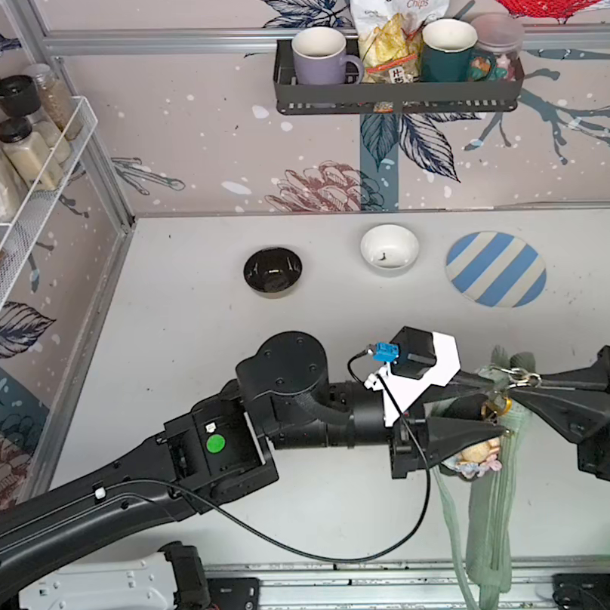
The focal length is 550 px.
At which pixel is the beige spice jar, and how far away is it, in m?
(26, 152), 0.770 m
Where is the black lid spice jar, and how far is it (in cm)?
(17, 97), 78.4 cm
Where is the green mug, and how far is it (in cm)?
(448, 50), 80.9 cm
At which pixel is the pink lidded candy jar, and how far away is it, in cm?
(500, 32), 86.2 cm
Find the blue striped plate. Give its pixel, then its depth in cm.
(494, 269), 112.5 cm
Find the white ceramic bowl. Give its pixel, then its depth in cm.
(389, 250), 113.7 cm
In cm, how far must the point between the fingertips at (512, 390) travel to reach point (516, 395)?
0.6
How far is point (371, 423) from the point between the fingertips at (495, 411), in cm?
12.0
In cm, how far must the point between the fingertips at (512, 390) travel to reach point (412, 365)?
12.6
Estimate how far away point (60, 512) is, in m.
0.42
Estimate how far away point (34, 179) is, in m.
0.78
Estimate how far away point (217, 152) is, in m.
1.16
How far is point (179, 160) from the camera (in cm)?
117.7
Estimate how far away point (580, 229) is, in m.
1.21
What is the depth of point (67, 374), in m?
1.04
